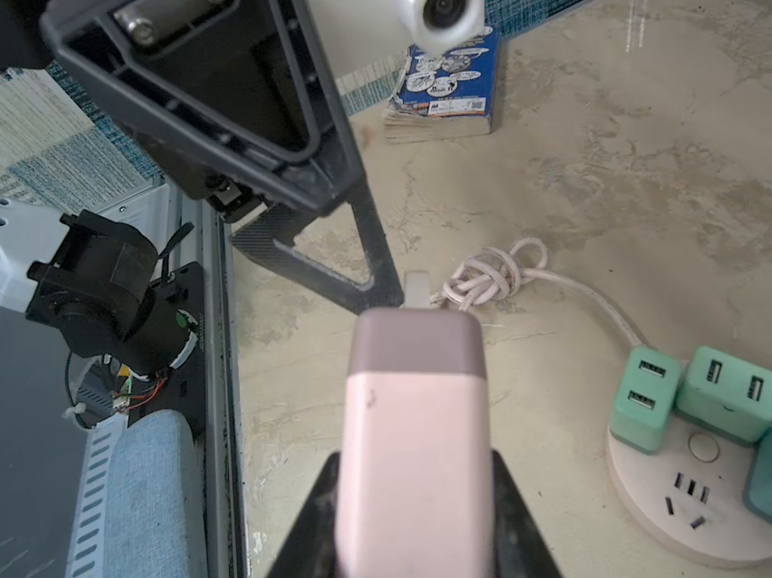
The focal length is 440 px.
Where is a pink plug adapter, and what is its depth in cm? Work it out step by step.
Location: (415, 513)
Edges: (340, 459), (490, 459)
Size in the image = 490 - 340 = 150 px
Actual size ≈ 2.5 cm
Depth = focal length * actual size / size in the image = 440 * 2.5 / 150 = 7.3 cm
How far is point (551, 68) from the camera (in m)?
0.554
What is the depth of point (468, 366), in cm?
8.0
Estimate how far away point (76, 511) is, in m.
0.362
